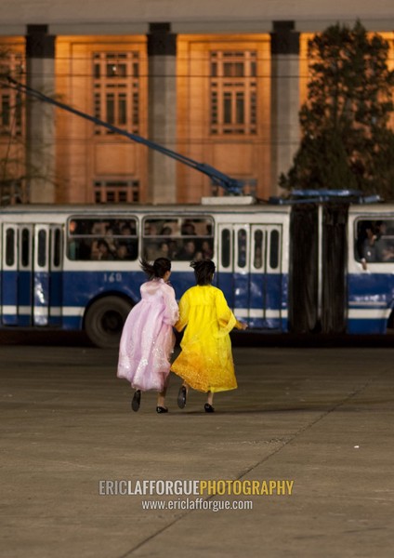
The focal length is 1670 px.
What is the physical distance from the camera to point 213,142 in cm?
6006

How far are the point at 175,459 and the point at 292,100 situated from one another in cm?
4746

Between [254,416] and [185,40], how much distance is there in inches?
1838

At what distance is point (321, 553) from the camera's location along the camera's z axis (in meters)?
7.98

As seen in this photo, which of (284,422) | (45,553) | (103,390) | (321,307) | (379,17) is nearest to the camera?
(45,553)

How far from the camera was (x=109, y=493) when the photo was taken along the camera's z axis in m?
10.0

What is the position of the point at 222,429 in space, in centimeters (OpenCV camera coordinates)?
(22, 127, 1414)

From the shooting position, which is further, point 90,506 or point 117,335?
point 117,335

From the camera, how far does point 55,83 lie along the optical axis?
195 ft

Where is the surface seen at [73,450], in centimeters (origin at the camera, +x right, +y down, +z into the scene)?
(-91, 127, 1234)

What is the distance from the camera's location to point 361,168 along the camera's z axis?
42656mm

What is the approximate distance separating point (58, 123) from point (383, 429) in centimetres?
4759

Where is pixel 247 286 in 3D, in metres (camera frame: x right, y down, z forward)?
(0.91, 0.14, 29.89)

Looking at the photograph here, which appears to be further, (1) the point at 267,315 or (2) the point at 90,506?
(1) the point at 267,315

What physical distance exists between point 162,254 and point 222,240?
119cm

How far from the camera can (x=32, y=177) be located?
46.0 m

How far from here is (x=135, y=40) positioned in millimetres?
60656

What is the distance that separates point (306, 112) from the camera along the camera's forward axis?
42562 mm

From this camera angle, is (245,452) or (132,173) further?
(132,173)

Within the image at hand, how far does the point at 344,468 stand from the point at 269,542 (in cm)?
301

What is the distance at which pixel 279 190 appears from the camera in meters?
58.3

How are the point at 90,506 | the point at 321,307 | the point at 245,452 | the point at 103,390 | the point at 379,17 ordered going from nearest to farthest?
the point at 90,506 < the point at 245,452 < the point at 103,390 < the point at 321,307 < the point at 379,17

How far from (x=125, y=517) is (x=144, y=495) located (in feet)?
2.73
